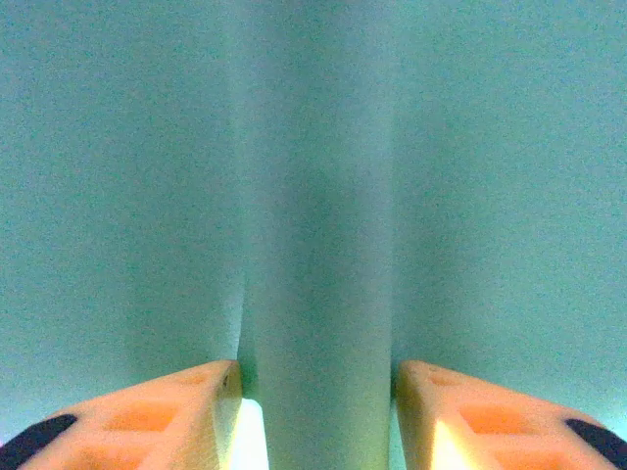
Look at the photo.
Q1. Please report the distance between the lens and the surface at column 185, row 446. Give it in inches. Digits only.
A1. 2.3

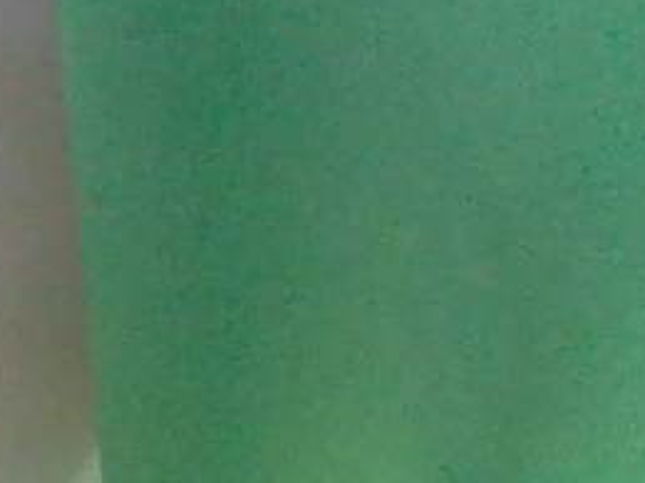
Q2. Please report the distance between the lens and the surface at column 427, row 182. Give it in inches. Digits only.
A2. 3.6

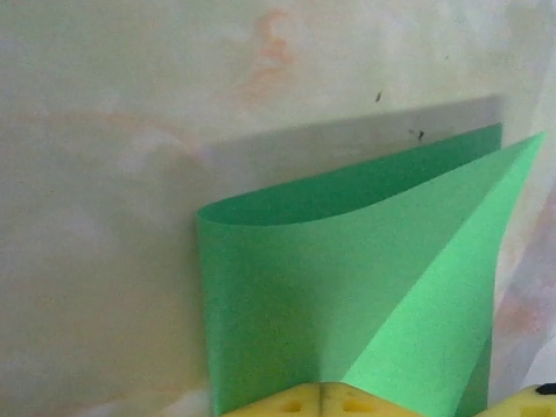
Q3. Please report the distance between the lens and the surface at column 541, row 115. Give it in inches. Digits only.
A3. 5.4

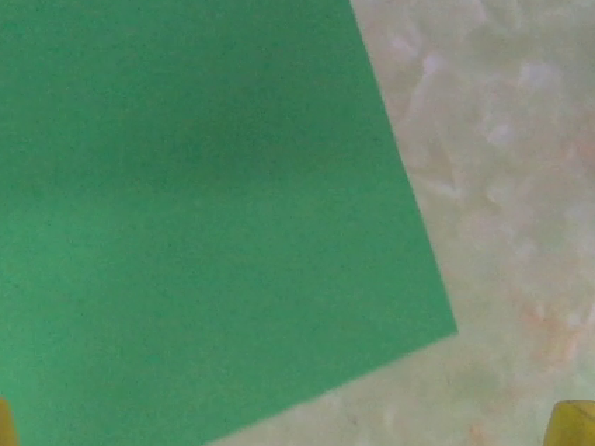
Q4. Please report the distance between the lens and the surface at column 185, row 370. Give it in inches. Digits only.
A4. 6.7

